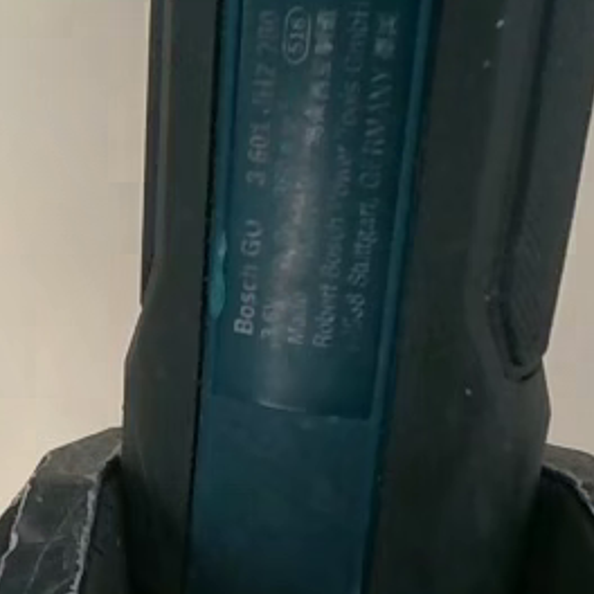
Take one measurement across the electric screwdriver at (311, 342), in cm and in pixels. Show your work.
Real size ≈ 3.1 cm
Edge pixels: (135, 332), (540, 356)
Size in pixels = sqrt((540 - 135)^2 + (356 - 332)^2) = 406 px
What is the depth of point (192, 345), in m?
0.066
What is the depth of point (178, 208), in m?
0.065
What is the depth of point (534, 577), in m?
0.082
